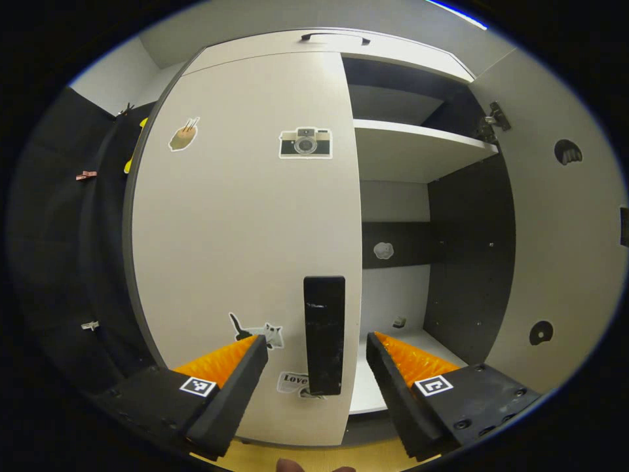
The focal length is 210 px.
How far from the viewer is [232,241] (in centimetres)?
18.1

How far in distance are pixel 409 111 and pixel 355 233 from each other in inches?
16.52

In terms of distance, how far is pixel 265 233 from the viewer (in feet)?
0.593

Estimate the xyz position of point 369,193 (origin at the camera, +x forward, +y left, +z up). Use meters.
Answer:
(0.480, -0.131, 0.115)

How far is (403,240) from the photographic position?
0.486m

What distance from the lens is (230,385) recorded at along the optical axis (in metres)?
0.072

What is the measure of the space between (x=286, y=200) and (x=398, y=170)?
29.9 cm

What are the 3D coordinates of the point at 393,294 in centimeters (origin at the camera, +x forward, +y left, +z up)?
(49.2, -20.3, -17.0)

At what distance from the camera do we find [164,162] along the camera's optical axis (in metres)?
0.180

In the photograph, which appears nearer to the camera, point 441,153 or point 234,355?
point 234,355

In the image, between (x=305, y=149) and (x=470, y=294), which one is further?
(x=470, y=294)

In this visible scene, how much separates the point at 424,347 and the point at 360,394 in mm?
228

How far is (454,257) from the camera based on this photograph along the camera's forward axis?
382 millimetres

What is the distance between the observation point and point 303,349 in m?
0.183

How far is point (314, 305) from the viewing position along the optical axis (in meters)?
0.151

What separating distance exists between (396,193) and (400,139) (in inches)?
10.05

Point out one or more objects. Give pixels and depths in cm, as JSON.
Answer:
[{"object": "shelves", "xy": [415, 147], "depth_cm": 26.3}, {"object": "black upright handle", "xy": [324, 334], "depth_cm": 15.1}]

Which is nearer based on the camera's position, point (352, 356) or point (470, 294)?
point (352, 356)
